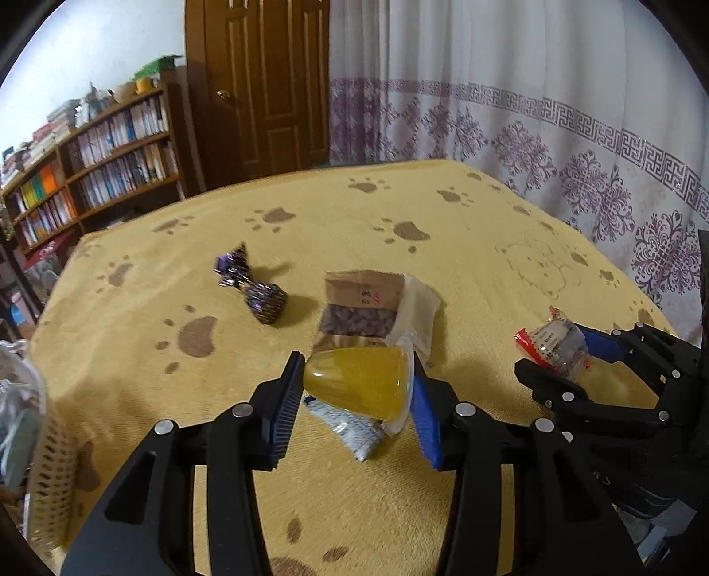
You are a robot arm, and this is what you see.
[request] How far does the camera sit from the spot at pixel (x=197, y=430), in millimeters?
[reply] about 68 millimeters
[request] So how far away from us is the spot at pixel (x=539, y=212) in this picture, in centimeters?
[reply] about 38.3 centimeters
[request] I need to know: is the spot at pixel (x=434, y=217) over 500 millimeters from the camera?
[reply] no
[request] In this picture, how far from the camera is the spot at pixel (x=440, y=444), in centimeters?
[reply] about 6.6 centimeters
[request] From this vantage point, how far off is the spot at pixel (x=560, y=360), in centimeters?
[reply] about 12.5 centimeters
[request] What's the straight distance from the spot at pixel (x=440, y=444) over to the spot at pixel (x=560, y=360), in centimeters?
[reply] about 11.6 centimeters
